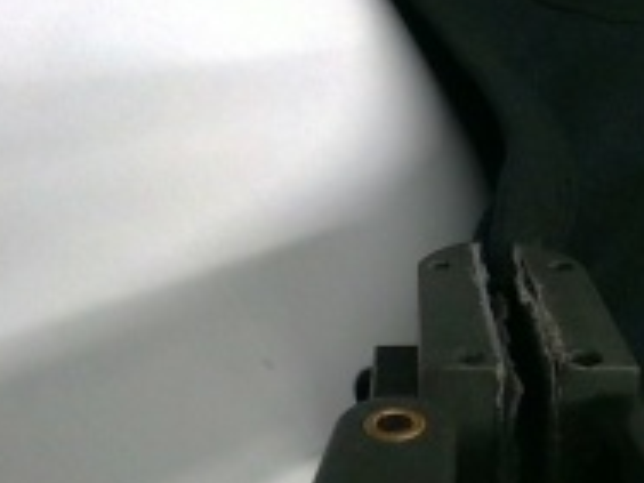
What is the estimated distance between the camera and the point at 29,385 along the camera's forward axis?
130 mm

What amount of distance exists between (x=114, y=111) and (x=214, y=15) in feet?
0.130

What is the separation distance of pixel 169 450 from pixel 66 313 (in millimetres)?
30

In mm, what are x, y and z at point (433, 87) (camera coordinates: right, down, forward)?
(31, -43, 206)

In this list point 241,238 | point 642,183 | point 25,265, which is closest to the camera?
point 25,265

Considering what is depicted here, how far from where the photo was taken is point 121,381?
0.136 meters

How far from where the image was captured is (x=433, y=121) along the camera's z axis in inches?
7.85

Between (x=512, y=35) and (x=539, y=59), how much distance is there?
0.038 ft

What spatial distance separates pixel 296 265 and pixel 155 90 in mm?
48

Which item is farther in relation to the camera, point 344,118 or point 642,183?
point 642,183

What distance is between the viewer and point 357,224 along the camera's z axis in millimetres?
173

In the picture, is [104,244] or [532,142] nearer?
[104,244]

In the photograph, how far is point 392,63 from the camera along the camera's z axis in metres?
0.203

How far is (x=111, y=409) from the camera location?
13.3 cm

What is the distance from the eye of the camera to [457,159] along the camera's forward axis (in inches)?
7.76

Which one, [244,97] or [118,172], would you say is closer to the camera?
[118,172]

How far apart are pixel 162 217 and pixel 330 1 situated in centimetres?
8.5

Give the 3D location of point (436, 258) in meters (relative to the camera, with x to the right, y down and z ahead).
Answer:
(0.018, 0.003, 0.113)

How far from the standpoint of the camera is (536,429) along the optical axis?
80 millimetres

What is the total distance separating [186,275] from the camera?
0.493 feet

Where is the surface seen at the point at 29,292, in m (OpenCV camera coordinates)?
(-0.050, 0.009, 0.137)

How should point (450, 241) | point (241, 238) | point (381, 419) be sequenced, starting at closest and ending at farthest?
point (381, 419) → point (241, 238) → point (450, 241)

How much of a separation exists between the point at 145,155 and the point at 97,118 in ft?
0.039
